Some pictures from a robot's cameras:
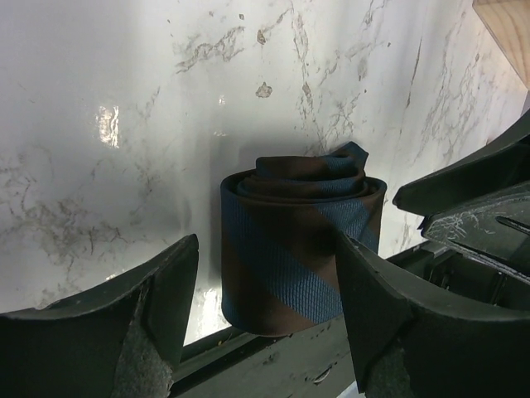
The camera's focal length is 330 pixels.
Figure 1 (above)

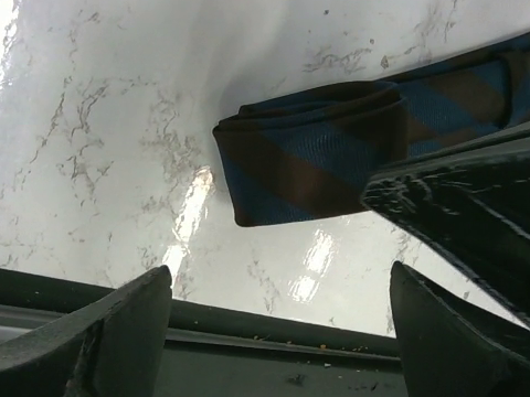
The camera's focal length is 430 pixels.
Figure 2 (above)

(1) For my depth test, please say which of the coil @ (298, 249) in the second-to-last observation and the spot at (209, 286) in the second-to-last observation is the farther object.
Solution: The spot at (209, 286) in the second-to-last observation sits farther back.
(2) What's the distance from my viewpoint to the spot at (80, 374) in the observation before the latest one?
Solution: 2.4 inches.
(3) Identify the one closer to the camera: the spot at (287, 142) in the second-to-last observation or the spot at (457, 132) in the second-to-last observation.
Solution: Closer: the spot at (287, 142) in the second-to-last observation
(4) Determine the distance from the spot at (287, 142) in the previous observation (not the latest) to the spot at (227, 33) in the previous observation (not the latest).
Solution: ~2.7 inches
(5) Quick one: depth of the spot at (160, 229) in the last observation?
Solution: Roughly 8.9 inches.
